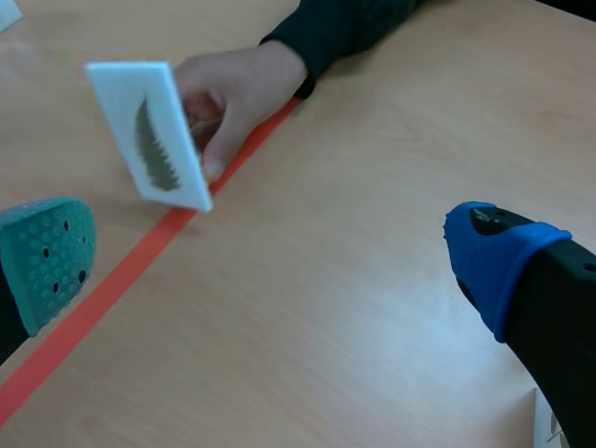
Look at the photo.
| closer: the spot at (235, 261) or the card at (150, 132) | the card at (150, 132) |
| estimated depth of the spot at (231, 350) | 30.3 centimetres |
| the spot at (214, 129) camera range | 37.8 centimetres |
| the spot at (427, 39) depth | 46.6 centimetres |
| Euclidean distance the spot at (427, 39) to the card at (150, 132) | 33.5 centimetres |
